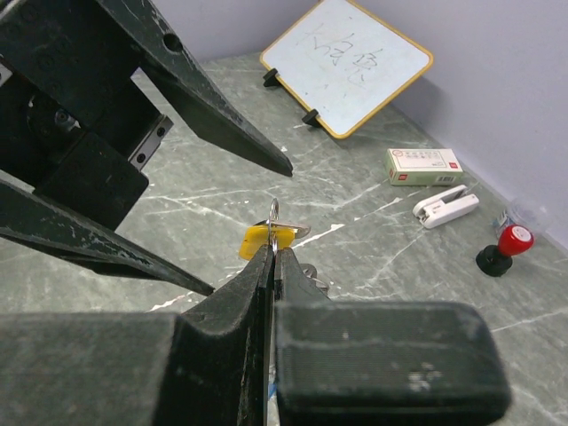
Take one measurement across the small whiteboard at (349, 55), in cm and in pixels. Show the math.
Physical span: about 21.3 cm
Endpoints: (300, 102), (385, 23)
Span in pixels = sqrt((385 - 300)^2 + (102 - 23)^2) = 116 px
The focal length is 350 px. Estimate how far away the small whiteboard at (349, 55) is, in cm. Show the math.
Depth = focal length * physical span / span in pixels = 350 * 21.3 / 116 = 64.3 cm
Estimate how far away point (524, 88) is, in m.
0.516
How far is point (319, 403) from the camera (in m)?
0.029
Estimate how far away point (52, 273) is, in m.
0.416
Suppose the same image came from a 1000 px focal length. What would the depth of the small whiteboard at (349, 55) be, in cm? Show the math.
Depth = focal length * physical span / span in pixels = 1000 * 21.3 / 116 = 183.6 cm
